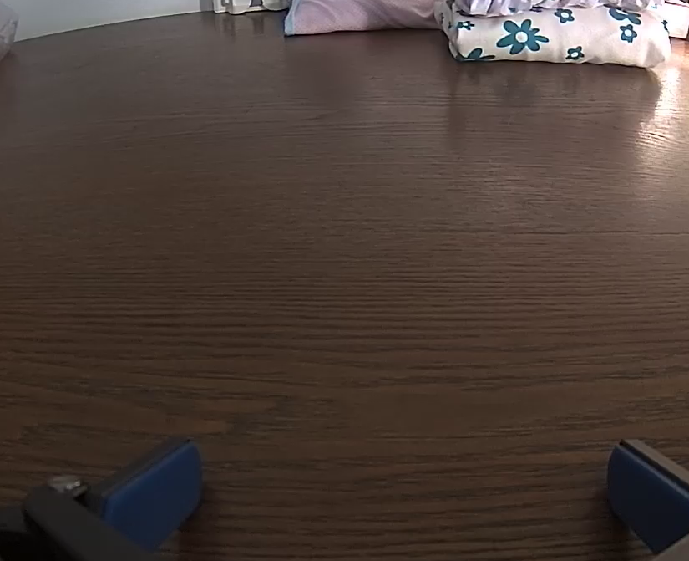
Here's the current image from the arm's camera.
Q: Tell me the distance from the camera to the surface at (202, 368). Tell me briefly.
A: Around 19.3 cm.
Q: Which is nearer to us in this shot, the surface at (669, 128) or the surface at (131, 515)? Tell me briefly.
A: Should be the surface at (131, 515).
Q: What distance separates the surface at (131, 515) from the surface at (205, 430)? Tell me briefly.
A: I'd say 6.7 cm.
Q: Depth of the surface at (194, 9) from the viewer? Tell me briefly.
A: 65.9 cm from the camera.
